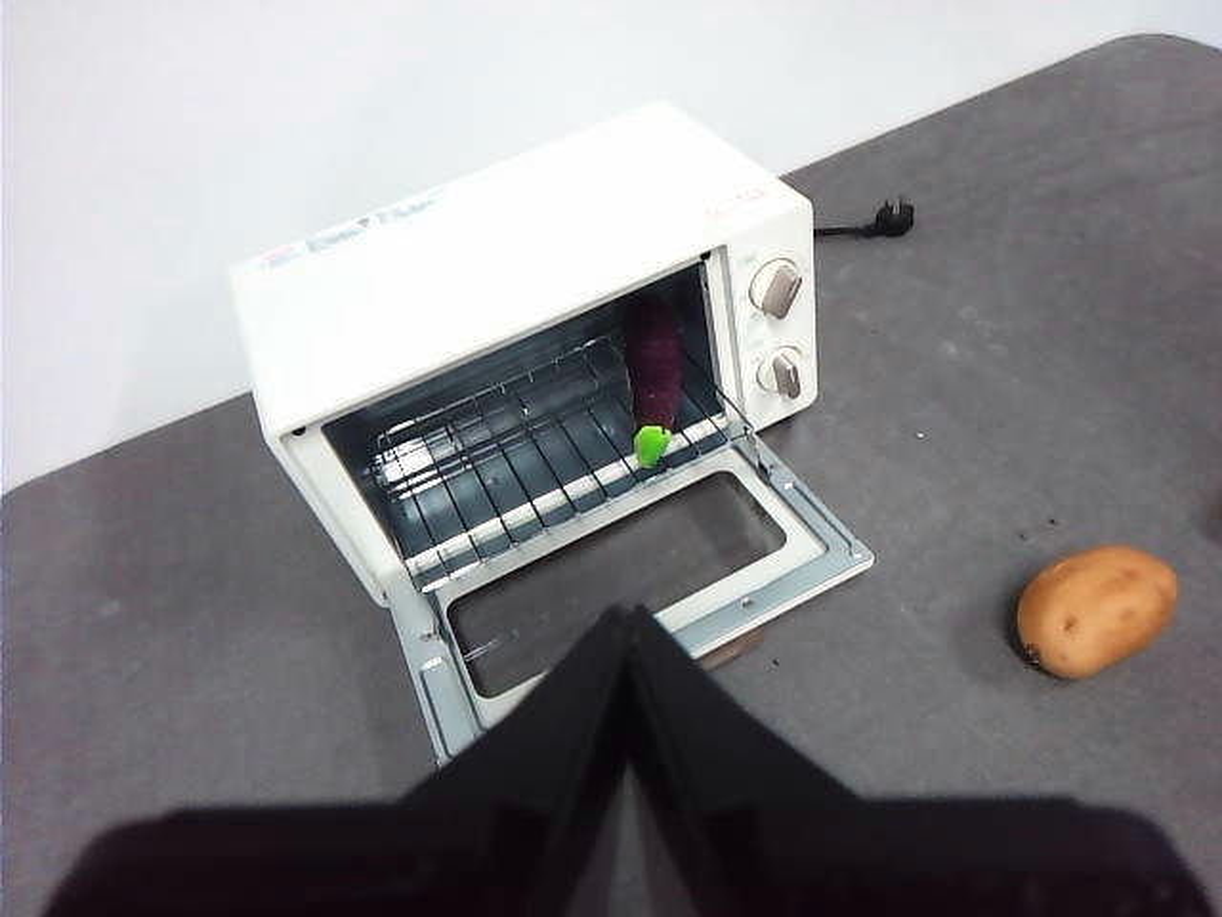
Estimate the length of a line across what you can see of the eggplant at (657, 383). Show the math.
Actual span ~ 3.6 cm
Edges: (631, 383), (682, 383)
Span in the image = 682 - 631 = 51 px
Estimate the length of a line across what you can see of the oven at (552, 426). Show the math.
Actual span ~ 35.4 cm
Edges: (322, 520), (813, 320)
Span in the image = sqrt((813 - 322)**2 + (520 - 320)**2) = 530 px
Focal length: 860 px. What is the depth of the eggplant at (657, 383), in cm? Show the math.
Depth = focal length * actual span / span in the image = 860 * 3.6 / 51 = 60.7 cm
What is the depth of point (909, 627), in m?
0.554
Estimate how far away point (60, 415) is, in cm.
82.0
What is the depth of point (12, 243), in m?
0.715
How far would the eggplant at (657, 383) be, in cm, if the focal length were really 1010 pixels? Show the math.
Depth = focal length * actual span / span in the image = 1010 * 3.6 / 51 = 71.3 cm
